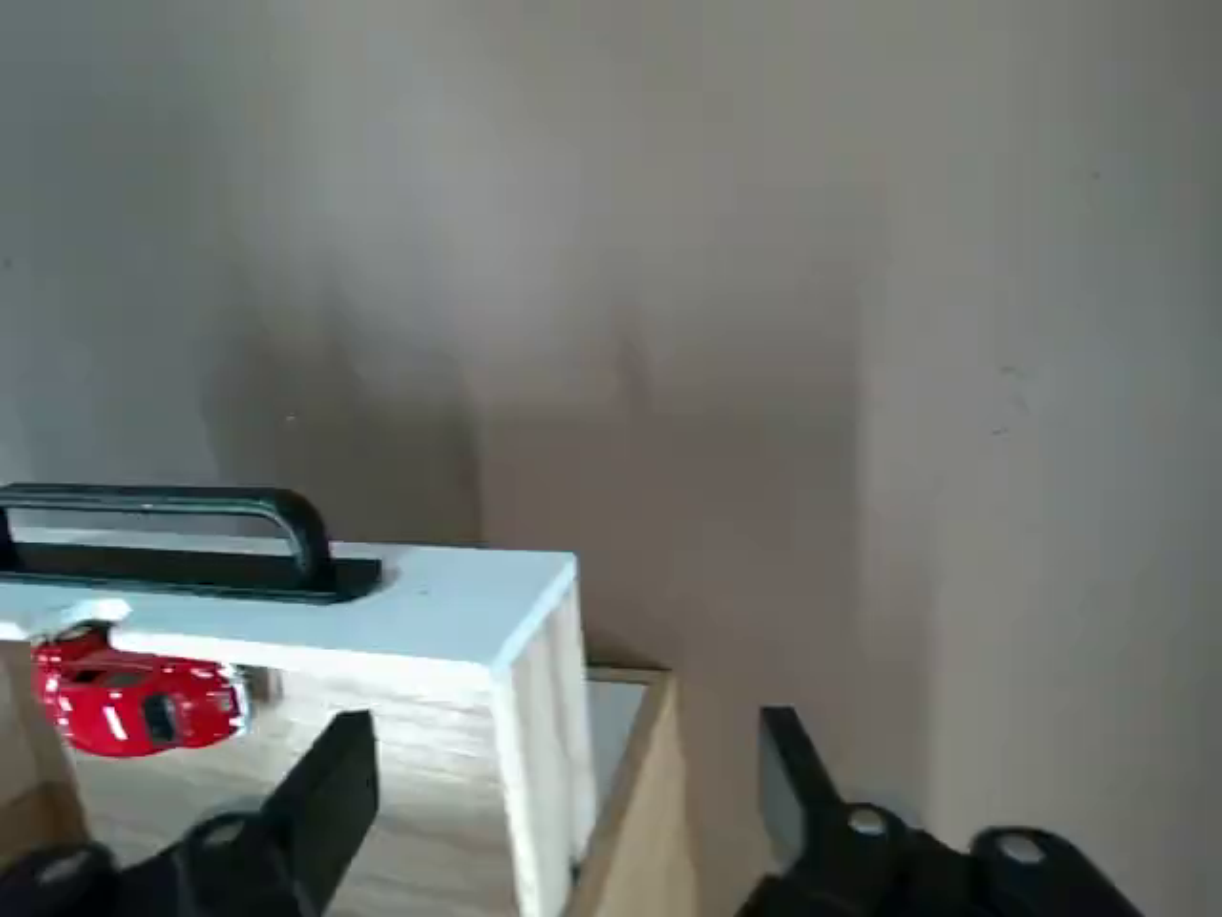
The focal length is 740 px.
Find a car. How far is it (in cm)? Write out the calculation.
Position in the image: (136, 696)
Edges: (35, 668), (236, 735)
Size in pixels = sqrt((236 - 35)**2 + (735 - 668)**2) = 212 px
Actual size ~ 7.6 cm
Distance from the camera = focal length * actual size / size in pixels = 740 * 7.6 / 212 = 26.5 cm
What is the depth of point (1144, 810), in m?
0.370
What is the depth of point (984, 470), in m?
0.338
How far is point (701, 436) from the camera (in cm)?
36.7
